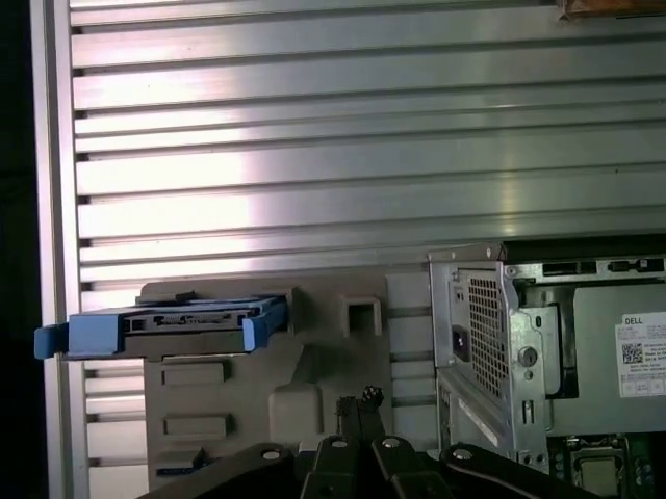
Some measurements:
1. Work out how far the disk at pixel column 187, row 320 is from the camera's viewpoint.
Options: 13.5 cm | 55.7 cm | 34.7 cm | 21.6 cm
21.6 cm
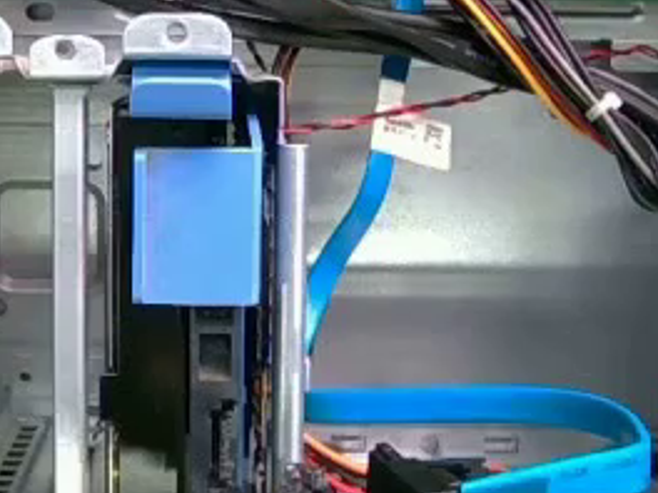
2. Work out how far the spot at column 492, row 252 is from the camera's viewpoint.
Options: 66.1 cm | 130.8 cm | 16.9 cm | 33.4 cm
33.4 cm
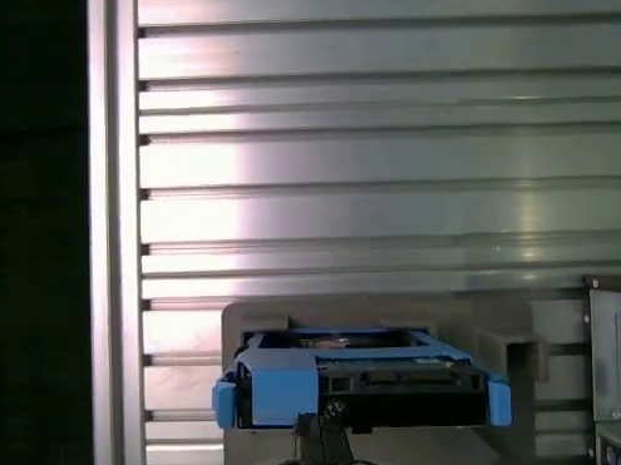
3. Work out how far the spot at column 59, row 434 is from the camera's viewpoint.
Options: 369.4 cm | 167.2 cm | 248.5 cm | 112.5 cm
112.5 cm
